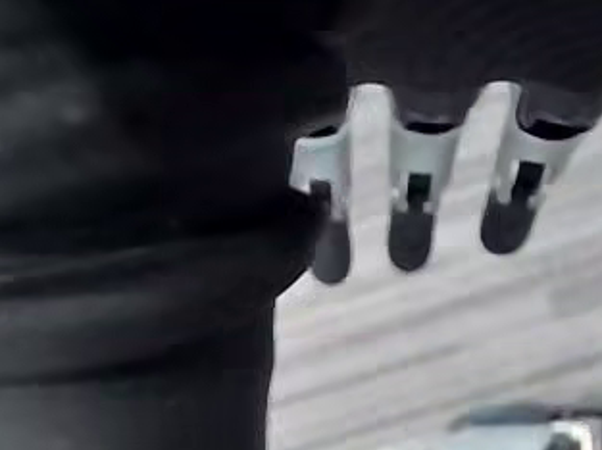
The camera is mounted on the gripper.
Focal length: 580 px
What's the distance to the spot at (35,0) from the camera position? In centimetres, please. Format: JSON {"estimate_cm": 7.5}
The spot at (414,110) further away than the spot at (99,381)? Format: JSON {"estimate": true}
Which is closer: the spot at (502,391), the spot at (174,377)? Format: JSON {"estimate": "spot at (174,377)"}
Let me know the depth of the spot at (195,274). In centimetres, please. Format: JSON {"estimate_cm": 7.1}
Tell me the distance from the camera to the spot at (4,18). In centimetres, please. Format: JSON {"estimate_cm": 7.5}
